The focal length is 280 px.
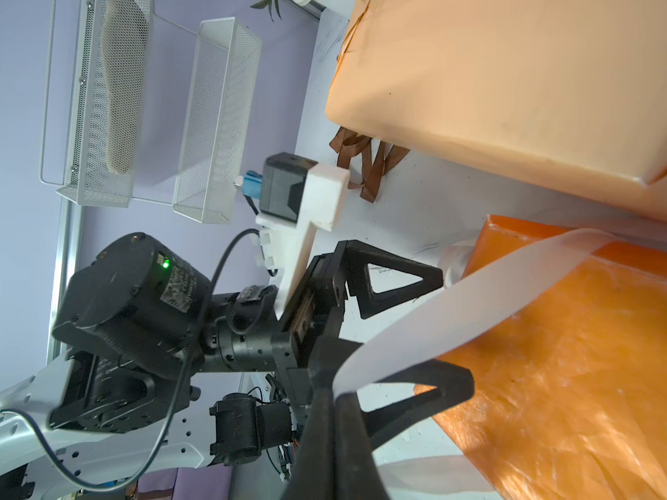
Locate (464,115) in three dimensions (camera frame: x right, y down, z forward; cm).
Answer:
(6.5, -6.2, 13.8)

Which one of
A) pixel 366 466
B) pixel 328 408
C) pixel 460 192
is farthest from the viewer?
pixel 460 192

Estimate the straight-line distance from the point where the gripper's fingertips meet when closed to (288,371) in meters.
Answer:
0.07

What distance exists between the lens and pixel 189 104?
0.55m

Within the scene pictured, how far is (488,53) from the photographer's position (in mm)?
130

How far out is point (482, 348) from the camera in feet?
0.56

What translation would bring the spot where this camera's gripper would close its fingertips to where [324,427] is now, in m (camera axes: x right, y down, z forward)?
(-0.002, -0.005, -0.020)

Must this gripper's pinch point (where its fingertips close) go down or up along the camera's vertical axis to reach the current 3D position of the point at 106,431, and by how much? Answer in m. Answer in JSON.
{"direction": "down", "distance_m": 0.075}

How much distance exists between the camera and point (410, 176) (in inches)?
13.41

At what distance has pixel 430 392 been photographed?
145mm

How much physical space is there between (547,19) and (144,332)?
0.23m

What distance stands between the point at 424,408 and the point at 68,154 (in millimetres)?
660

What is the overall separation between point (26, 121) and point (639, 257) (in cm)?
77.0

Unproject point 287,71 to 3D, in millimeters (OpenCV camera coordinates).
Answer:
(-106, -387, 641)

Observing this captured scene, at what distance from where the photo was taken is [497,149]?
0.13 meters

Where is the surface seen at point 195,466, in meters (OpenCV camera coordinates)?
(-0.192, 0.281, 0.394)

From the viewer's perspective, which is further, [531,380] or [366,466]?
[531,380]

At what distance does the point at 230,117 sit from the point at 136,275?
0.41 meters

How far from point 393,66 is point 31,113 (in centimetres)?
62.9

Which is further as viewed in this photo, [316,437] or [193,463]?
[193,463]

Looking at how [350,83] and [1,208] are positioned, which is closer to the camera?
[350,83]

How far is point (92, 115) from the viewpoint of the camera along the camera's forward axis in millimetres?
394

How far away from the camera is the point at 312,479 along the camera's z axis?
0.06 metres

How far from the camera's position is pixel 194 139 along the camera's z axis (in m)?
0.56

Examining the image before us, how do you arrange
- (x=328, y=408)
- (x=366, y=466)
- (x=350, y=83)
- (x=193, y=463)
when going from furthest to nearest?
(x=193, y=463) > (x=350, y=83) > (x=328, y=408) > (x=366, y=466)

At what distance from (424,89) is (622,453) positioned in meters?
0.18

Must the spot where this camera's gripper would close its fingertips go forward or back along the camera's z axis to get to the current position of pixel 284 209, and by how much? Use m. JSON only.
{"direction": "forward", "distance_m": 0.062}
